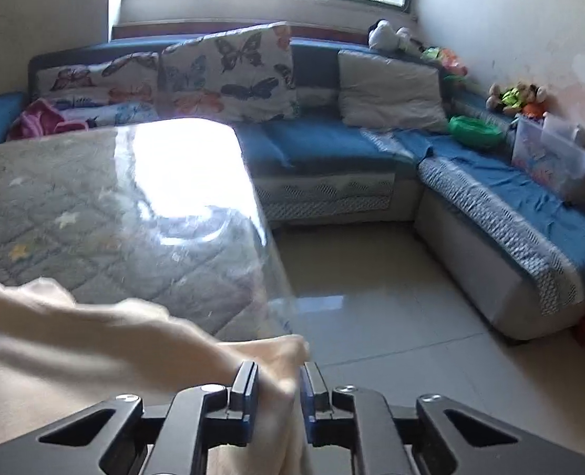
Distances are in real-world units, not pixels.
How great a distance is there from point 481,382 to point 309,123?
132.8 centimetres

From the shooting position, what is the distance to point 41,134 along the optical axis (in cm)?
123.5

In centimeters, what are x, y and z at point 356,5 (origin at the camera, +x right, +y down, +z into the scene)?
(47.5, -170.4, 246.9)

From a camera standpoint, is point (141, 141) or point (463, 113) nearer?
point (141, 141)

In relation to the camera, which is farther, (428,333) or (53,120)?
(53,120)

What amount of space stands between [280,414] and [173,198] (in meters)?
0.264

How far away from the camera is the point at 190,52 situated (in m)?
1.646

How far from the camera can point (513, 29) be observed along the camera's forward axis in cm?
173.8

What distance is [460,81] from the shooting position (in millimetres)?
2067

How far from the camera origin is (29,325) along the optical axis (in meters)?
0.180

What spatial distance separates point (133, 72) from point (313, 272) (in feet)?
4.028

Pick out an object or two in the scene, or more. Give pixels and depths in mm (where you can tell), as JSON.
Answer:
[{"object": "tiled floor", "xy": [383, 322], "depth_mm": 1211}, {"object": "blue corner sofa", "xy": [383, 144], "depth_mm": 1650}, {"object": "cloth", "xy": [41, 374], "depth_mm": 158}, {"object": "clear box", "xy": [551, 154]}]

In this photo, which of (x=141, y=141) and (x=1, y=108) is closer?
(x=141, y=141)

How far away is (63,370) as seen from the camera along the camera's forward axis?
163 millimetres

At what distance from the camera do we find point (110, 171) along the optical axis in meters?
0.408

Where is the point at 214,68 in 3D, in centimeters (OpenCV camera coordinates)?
(-35.7, -79.9, 169.1)

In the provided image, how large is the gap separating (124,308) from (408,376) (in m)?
1.004

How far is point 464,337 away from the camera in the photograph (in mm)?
1186
